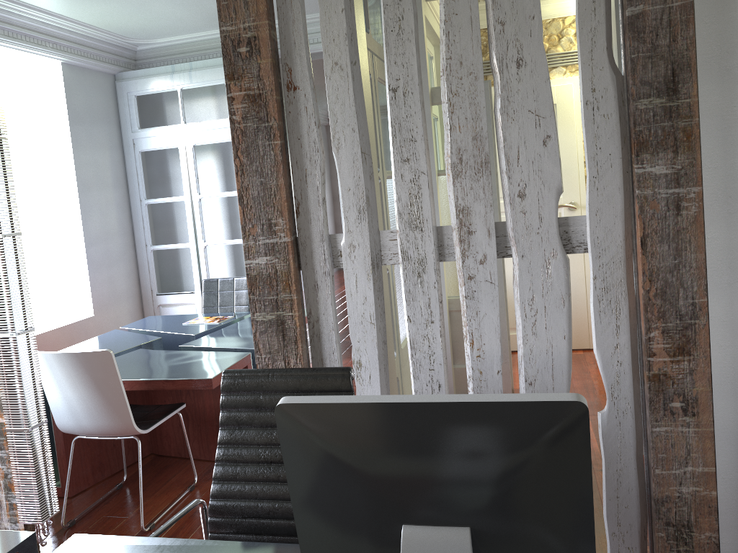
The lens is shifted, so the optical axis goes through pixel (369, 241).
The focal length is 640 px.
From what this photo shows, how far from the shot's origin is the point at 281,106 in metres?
2.17

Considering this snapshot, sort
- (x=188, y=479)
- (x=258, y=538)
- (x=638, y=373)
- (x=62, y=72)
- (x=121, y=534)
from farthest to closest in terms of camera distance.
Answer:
(x=62, y=72) > (x=188, y=479) > (x=121, y=534) > (x=638, y=373) > (x=258, y=538)

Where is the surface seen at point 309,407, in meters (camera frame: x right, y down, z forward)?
(-0.09, 0.26, 1.01)

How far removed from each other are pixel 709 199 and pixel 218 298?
4035 mm

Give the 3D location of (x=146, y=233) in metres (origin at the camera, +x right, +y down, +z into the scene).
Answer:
(-2.07, -0.07, 5.93)

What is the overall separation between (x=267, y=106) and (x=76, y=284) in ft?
12.9

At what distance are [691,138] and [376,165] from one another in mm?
1145

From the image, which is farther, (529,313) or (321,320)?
(321,320)

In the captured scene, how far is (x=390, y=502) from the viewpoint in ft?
3.28

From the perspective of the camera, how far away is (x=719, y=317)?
1.88m

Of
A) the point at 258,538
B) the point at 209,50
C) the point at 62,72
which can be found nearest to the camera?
the point at 258,538

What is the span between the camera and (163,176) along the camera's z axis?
6.22m

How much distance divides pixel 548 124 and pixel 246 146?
100 cm

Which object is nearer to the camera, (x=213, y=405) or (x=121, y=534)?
(x=121, y=534)

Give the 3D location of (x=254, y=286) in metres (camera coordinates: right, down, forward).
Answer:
(-0.40, 0.16, 2.22)

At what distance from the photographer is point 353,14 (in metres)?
2.10

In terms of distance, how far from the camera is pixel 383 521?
3.32 feet

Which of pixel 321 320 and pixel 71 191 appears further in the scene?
pixel 71 191

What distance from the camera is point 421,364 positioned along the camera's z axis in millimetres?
2153

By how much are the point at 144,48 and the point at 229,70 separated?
4.13 m

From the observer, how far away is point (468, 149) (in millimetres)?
2043

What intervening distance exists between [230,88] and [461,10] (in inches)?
31.6

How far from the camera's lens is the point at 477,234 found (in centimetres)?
206
